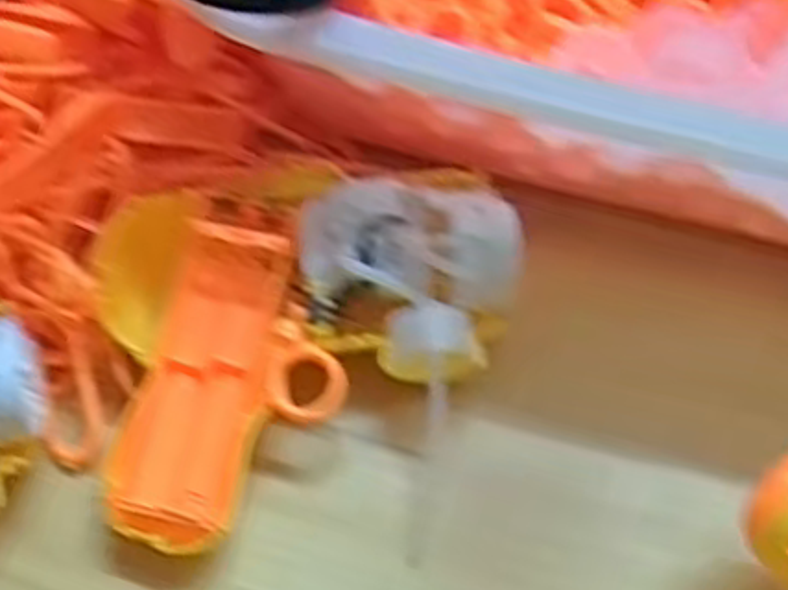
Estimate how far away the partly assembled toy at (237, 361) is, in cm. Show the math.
Edges: (89, 264), (523, 264)
Actual size ≈ 14.1 cm
Apparent size = 523 - 89 = 434 px
Focal length ≈ 1170 px
Distance from the camera = focal length · actual size / apparent size = 1170 · 14.1 / 434 = 38.0 cm
